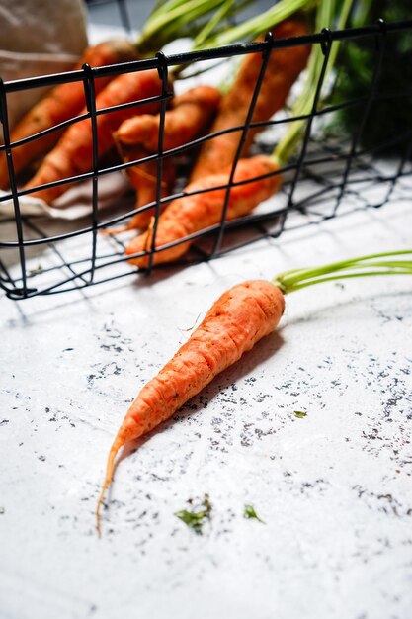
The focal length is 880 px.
How far off is the carrot top greens at pixel 196,514 from whoever took this picture? Use metres. A rough figure will do.
Answer:
0.44 m
Tell me the distance from the viewpoint to the carrot tip at pixel 107,482. Use metres. A rough figure will do.
Answer:
0.45 m
When you look at this photo, can you tell me which of the two, point 46,531 or point 239,252, is positioned farther away from the camera that took it?
Answer:
point 239,252
distance from camera to point 144,427? Use metres. A rough figure will do.
Answer:
0.47 m
What's the depth to point 317,482? Use metres. A rough figure will do.
Answer:
0.46 m
Give an estimate of the distance between the carrot tip at pixel 107,482 and the carrot top greens at pixel 196,514. Use metres. A rough figure will do.
Answer:
0.05 m
Calculate the distance from point 144,427 to point 317,482. Use metres. A rough figure will do.
Answer:
0.10 m
